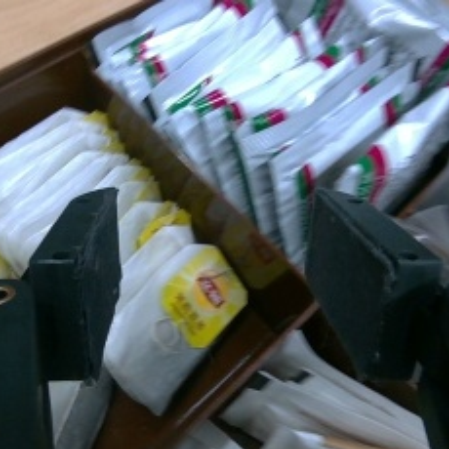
**Question:** Could you tell me whether the packet at x=190, y=301 would fit into a gap 60 millimeters wide? Answer yes or no.
**Answer:** yes

**Question:** What's the real length of the packet at x=190, y=301, longest dimension (millimetres)? Digits only.
**Answer:** 59

